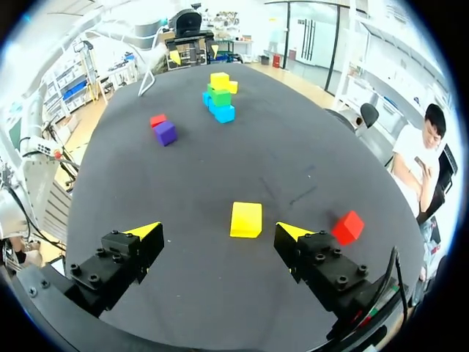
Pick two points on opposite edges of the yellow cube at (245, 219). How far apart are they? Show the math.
Real size ~ 2.9 cm
Endpoints: (231, 219), (261, 221)
Size in the image = sqrt((261 - 231)**2 + (221 - 219)**2) = 30 px
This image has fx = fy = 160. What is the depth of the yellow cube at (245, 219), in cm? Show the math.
Distance from the camera = focal length * real size / size in the image = 160 * 2.9 / 30 = 15.5 cm
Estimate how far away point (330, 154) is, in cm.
25.3
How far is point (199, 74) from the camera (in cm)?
56.4
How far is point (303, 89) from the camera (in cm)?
255.9
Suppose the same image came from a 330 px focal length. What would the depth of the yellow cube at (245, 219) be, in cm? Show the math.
Distance from the camera = focal length * real size / size in the image = 330 * 2.9 / 30 = 31.9 cm
